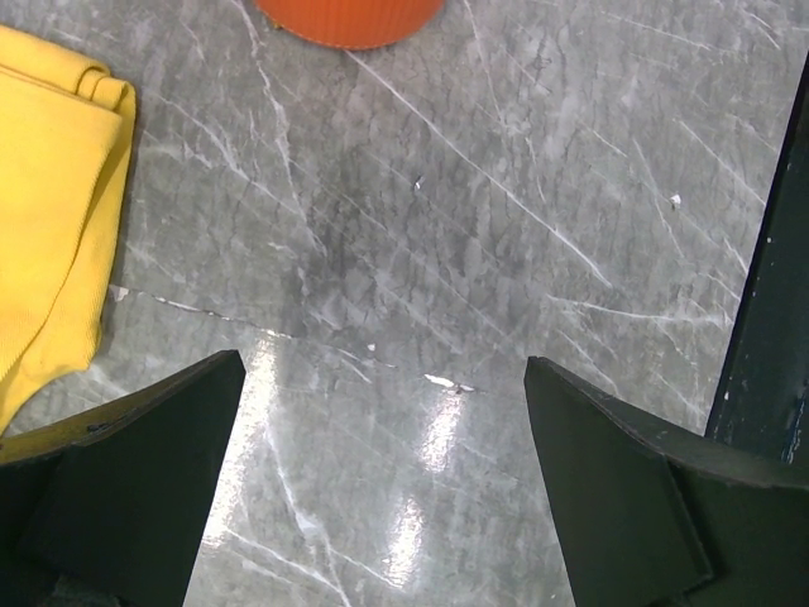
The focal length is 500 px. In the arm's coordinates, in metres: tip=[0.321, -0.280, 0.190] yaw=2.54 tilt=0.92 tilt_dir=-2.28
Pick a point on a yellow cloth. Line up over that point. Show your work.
Yellow cloth: pixel (66, 113)
Going straight down, the gripper lands at: (358, 342)
Error right in the image ≈ -0.166 m
Error up in the image ≈ 0.127 m
Image right, in the arm's axes = (cos(yaw), sin(yaw)) = (cos(2.54), sin(2.54)) = (-0.824, 0.566)
Image up, in the arm's axes = (-sin(yaw), cos(yaw)) = (-0.566, -0.824)
Move = error right · image right + error up · image up = -0.166 · (-0.824, 0.566) + 0.127 · (-0.566, -0.824) = (0.065, -0.199) m
Target = tip + move = (0.321, -0.280) + (0.065, -0.199) = (0.386, -0.479) m
Distance to move = √(0.065² + (-0.199)²) = 0.209 m
Lined up before the move (within 0.02 m)? 0.209 ≥ 0.02, so no
